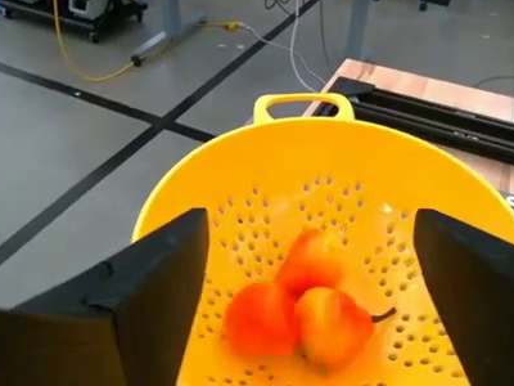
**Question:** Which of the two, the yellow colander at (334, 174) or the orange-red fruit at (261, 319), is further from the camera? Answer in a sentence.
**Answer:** The yellow colander is deeper.

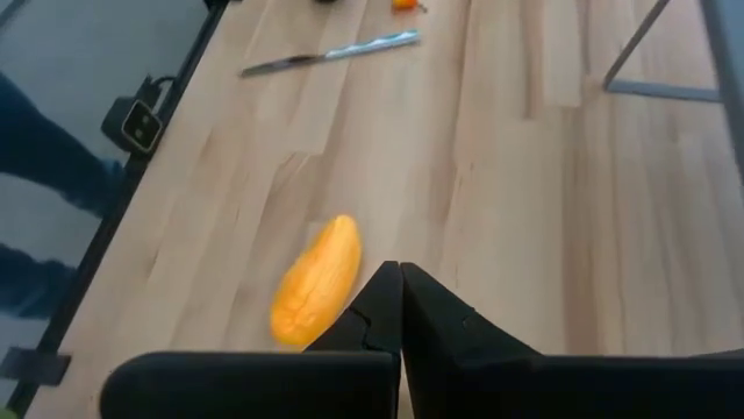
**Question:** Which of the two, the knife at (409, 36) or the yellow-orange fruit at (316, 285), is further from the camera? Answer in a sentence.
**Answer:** The knife is deeper.

